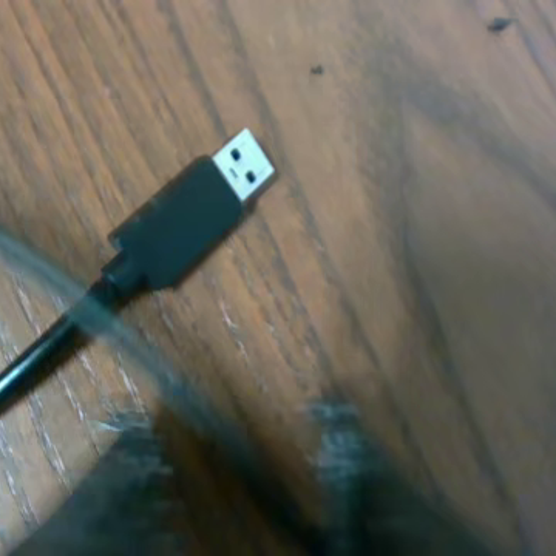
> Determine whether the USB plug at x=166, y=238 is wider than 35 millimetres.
no
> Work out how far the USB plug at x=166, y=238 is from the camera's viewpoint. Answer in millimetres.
107 millimetres
